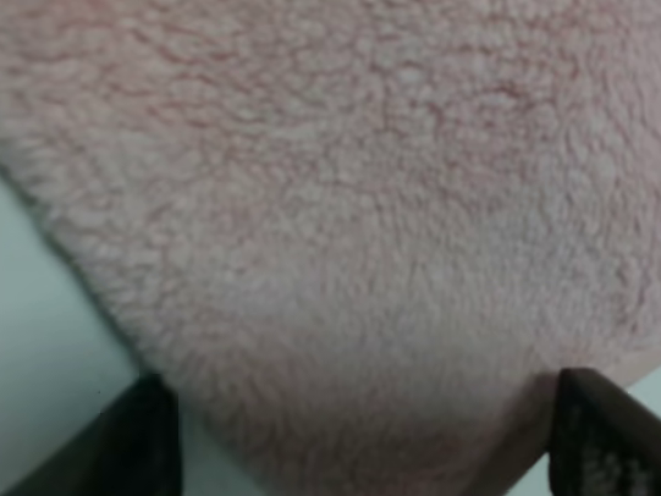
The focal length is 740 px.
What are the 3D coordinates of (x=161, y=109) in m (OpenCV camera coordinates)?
(-0.022, -0.018, 0.097)

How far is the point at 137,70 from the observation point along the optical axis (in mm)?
95

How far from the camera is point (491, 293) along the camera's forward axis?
4.81 inches

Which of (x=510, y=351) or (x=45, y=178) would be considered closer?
(x=45, y=178)

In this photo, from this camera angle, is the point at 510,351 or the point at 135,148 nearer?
the point at 135,148

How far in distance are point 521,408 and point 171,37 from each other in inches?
3.23

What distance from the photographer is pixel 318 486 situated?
0.400ft

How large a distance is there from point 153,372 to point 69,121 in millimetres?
39

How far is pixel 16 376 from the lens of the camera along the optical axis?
0.357 ft

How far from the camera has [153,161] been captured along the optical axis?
0.323ft

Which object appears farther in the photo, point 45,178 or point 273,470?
point 273,470

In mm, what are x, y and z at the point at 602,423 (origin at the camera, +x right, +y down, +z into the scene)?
(35, 22, 96)

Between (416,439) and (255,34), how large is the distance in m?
0.07

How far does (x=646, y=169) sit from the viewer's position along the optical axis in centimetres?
12.4

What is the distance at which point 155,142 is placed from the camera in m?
0.10

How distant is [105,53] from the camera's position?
0.09 metres

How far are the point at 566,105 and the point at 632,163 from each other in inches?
0.66

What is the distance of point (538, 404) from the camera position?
12.8cm

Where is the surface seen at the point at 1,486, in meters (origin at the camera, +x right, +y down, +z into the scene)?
(-0.050, 0.036, 0.115)

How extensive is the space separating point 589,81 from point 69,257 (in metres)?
0.08

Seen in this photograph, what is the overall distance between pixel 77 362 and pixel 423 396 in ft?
0.18
